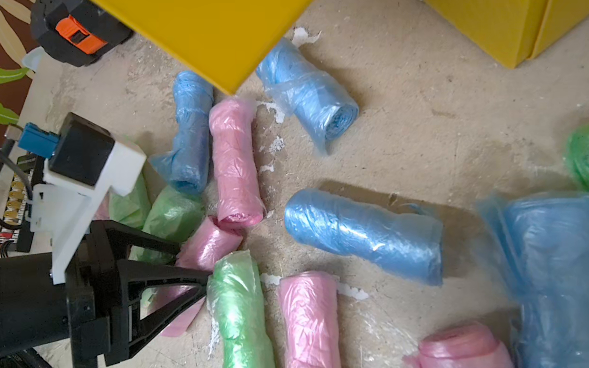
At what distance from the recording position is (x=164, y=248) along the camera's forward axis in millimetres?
268

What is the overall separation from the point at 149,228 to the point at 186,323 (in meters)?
0.087

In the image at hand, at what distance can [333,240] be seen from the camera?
0.207m

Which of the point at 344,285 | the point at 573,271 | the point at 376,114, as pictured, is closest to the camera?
the point at 573,271

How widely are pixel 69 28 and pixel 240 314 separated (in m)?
0.422

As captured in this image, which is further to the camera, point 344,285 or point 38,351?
point 38,351

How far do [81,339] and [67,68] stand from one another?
0.497 meters

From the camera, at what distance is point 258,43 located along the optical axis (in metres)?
0.108

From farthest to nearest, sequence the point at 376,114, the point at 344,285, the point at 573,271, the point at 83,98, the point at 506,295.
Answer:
the point at 83,98 > the point at 376,114 > the point at 344,285 > the point at 506,295 > the point at 573,271

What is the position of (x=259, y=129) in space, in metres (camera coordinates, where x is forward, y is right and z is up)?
(0.304, -0.033, 0.046)

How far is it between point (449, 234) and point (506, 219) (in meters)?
0.039

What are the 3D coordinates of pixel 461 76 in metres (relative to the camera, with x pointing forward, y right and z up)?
(0.234, 0.114, 0.068)

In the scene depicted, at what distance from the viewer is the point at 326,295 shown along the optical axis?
0.206m

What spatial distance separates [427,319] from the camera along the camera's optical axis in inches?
7.84

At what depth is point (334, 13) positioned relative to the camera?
30.1cm

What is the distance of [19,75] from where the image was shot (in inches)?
23.86

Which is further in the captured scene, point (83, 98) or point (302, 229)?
point (83, 98)

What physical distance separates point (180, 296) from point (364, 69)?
225 millimetres

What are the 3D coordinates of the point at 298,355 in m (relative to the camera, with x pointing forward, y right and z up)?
(0.195, 0.002, -0.101)

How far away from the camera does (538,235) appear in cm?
16.0

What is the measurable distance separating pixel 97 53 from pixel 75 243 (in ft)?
1.257

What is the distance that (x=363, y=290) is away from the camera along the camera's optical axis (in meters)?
0.221
